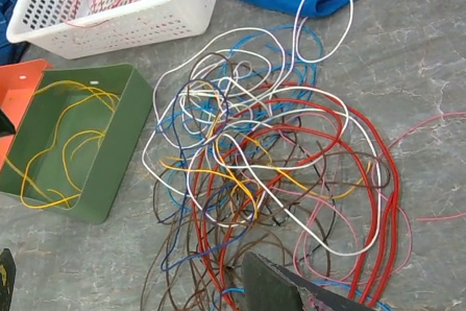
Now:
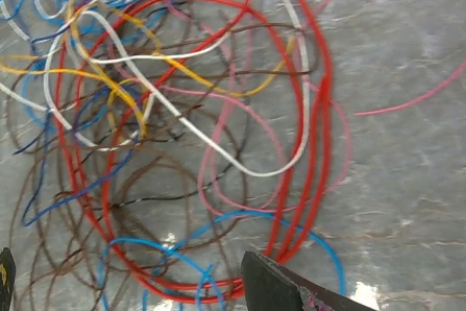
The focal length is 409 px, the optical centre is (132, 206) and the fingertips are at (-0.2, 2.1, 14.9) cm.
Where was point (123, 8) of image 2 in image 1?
[247, 133]
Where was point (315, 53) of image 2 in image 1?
[387, 174]
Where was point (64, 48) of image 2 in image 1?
[203, 155]
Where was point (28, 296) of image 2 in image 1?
out of view
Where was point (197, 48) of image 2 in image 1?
[299, 164]
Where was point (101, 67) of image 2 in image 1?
[229, 170]
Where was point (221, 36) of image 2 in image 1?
[317, 157]
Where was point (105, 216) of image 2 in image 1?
[220, 273]
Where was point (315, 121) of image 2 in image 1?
[386, 221]
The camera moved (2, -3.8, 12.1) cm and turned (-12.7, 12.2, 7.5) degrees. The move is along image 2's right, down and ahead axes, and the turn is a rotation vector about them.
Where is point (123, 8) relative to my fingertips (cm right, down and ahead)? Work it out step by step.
Match in image 1: (247, 133)
Lens distortion: small
Corrected for the turn = (247, 133) rotated by (12.7, -12.2, -7.5) degrees = (145, 29)
Disparity in x = 145 − 123 = 22 px
Pixels from centre = 145 − 132 = 13 px
Depth = (focal length × move right − pixels from centre × move ahead) ÷ disparity = (409 × 2 − 13 × 12.1) ÷ 22 = (818 − 157.3) ÷ 22 = 660.7 ÷ 22 = 30.0 cm
Right of the camera = (x − centre x) × depth ÷ focal length = (123 − 132) × 30.0 ÷ 409 = -0.7 cm
Down from the camera = (y − centre y) × depth ÷ focal length = (8 − 206) × 30.0 ÷ 409 = -14.5 cm
Offset = (right, down, depth) − fingertips = (-0.7, -14.5, 30.0) − (-0.2, 2.1, 14.9) = (-0.5, -16.6, 15.1) cm
If I closed now, would that point be between the fingertips? no
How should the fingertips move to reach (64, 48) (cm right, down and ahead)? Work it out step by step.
Match in image 1: (203, 155)
Lens distortion: small
Corrected for the turn = (203, 155) rotated by (12.7, -12.2, -7.5) degrees = (103, 56)
Disparity in x = 103 − 64 = 39 px
Pixels from centre = 103 − 132 = -29 px
Depth = (focal length × move right − pixels from centre × move ahead) ÷ disparity = (409 × 2 − (-29) × 12.1) ÷ 39 = (818 − (-350.9)) ÷ 39 = 1168.9 ÷ 39 = 30.0 cm
Right of the camera ≈ -5.1 cm
Down from the camera ≈ -11.7 cm
Offset = (right, down, depth) − fingertips = (-5.1, -11.7, 30.0) − (-0.2, 2.1, 14.9) = (-4.9, -13.8, 15.1) cm
If I closed now, would that point be between the fingertips? no
